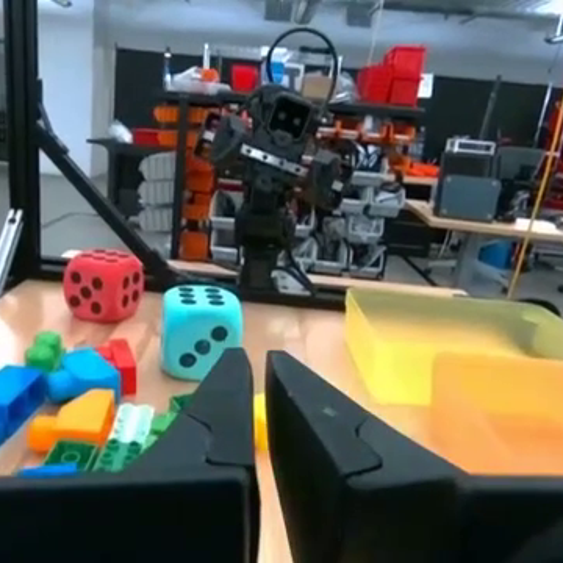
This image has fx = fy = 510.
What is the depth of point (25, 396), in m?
0.430
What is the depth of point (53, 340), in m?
0.504
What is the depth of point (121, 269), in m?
0.631
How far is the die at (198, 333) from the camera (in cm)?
51.7
